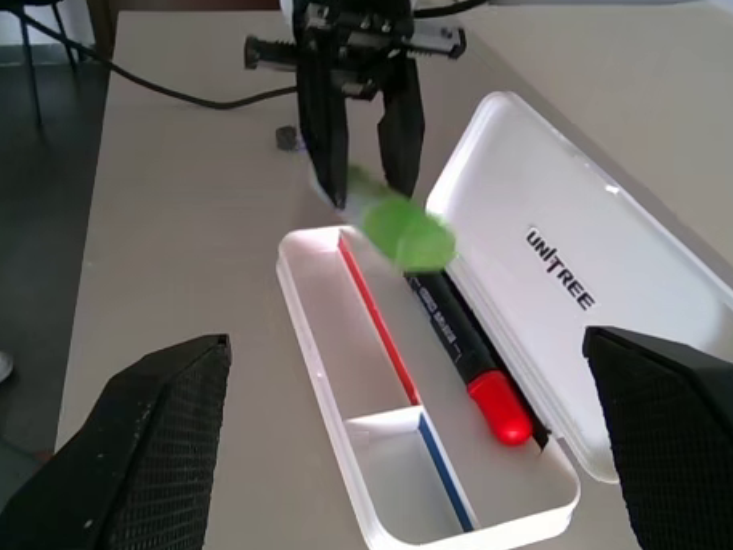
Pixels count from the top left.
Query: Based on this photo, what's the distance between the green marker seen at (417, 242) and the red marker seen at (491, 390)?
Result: 2.9 inches
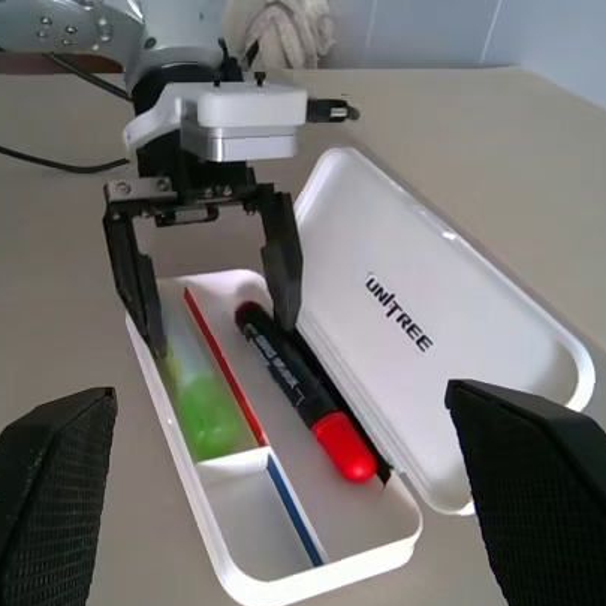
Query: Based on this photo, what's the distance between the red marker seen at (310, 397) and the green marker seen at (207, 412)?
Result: 2.1 inches
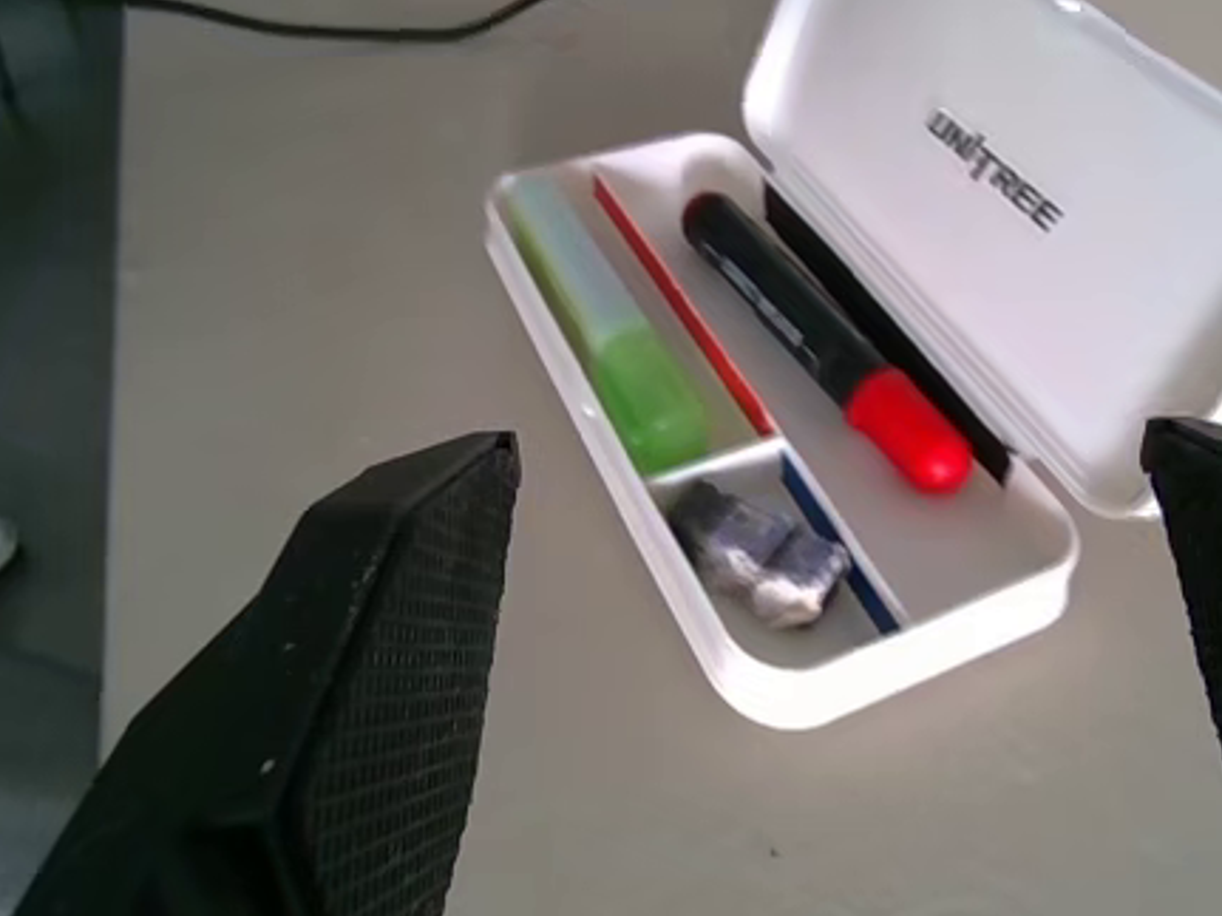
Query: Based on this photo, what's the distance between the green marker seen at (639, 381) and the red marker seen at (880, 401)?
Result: 2.4 inches
